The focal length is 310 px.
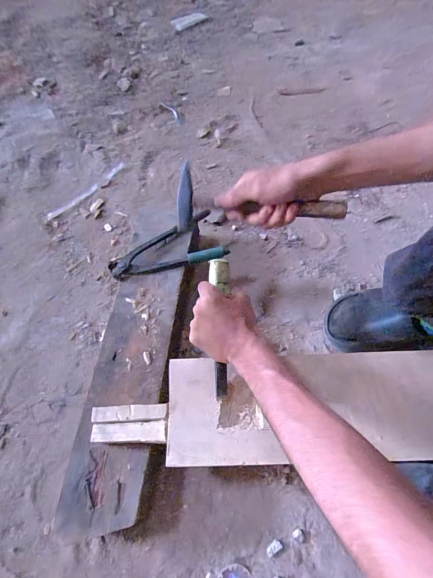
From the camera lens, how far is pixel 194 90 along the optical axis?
2.950 ft

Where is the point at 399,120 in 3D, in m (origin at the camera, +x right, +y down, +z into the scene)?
(0.473, -0.436, 0.797)

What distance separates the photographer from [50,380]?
568 mm

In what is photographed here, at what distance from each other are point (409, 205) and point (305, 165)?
42.9cm

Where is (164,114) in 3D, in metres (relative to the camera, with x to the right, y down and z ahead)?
(-0.144, -0.482, 0.851)

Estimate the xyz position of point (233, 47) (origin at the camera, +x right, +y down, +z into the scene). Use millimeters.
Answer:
(52, -744, 950)

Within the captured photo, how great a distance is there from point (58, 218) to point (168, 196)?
0.260m

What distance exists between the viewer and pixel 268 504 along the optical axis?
1.604ft

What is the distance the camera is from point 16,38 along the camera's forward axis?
3.448 feet

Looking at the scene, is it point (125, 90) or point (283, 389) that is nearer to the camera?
point (283, 389)

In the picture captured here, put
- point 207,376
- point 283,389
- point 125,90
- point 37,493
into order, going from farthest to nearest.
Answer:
point 125,90 > point 37,493 > point 207,376 > point 283,389

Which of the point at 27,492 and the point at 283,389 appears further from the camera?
the point at 27,492

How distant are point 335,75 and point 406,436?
954 millimetres

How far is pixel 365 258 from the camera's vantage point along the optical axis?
0.638 meters

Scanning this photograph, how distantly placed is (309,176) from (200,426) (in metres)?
0.349

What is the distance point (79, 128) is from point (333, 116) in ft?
2.252

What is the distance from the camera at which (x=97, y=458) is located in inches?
17.42

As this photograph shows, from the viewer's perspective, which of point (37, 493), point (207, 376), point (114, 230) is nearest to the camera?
point (207, 376)

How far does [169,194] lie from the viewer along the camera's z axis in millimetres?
748

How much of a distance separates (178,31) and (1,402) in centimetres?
115.2

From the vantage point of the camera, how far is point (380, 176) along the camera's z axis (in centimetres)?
37.7

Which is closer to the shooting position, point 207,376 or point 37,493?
point 207,376

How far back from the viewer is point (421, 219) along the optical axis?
658 millimetres
